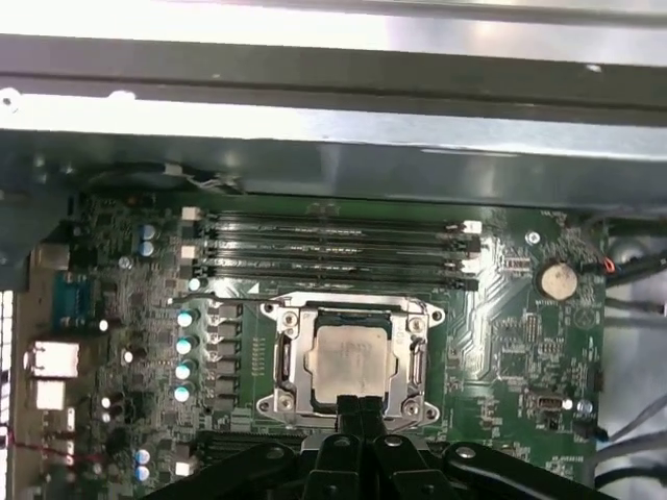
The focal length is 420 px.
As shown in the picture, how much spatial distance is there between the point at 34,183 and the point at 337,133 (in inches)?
5.74

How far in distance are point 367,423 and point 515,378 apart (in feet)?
0.454

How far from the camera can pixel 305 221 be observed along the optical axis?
0.755ft

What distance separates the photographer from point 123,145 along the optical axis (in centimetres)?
14.9

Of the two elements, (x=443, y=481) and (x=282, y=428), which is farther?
(x=282, y=428)

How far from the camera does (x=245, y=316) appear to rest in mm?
232

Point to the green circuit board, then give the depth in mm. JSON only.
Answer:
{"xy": [501, 345], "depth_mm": 233}

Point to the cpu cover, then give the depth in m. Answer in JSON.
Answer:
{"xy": [283, 359], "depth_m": 0.228}

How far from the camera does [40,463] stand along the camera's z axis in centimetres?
21.5

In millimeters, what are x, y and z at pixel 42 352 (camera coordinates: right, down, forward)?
(-143, 48, 202)

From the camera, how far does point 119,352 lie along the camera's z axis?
23.1cm

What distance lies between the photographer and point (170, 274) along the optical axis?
231 millimetres

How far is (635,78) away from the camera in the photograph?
8.2 cm

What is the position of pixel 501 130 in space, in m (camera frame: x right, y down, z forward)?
(0.034, -0.025, 0.083)

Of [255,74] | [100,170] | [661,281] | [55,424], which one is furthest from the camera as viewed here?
[661,281]

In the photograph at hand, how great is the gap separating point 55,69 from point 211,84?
31mm

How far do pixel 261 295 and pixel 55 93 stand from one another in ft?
0.525

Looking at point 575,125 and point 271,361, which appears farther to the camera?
point 271,361

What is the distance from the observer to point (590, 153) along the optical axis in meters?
0.083
